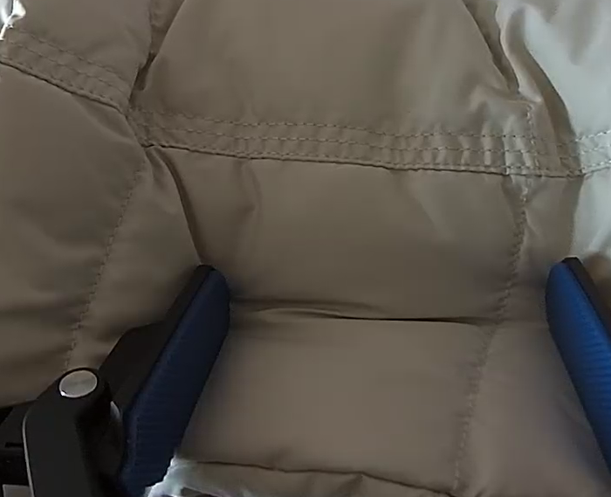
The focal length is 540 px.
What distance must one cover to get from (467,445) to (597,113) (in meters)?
0.075

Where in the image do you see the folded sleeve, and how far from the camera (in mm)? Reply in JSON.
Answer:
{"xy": [373, 267], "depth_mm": 111}

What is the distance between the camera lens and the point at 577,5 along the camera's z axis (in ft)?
0.344

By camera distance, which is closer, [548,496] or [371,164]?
[548,496]

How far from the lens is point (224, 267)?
116 millimetres

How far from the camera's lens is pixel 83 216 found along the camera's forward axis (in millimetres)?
100

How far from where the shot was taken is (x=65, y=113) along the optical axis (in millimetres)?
96

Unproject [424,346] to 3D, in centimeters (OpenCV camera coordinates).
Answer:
(2.4, 2.1, 11.0)

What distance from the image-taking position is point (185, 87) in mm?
112

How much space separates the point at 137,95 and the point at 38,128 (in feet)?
0.090

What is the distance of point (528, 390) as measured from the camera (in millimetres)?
98

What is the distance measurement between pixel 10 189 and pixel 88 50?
3.4cm

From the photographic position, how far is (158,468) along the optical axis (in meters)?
0.076

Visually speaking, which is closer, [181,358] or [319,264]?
[181,358]

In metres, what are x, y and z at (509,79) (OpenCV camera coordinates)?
(0.045, -0.037, 0.109)

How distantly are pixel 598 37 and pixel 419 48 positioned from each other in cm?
4.2

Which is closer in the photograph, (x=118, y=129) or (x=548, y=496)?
(x=548, y=496)

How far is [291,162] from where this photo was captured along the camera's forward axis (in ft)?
0.361
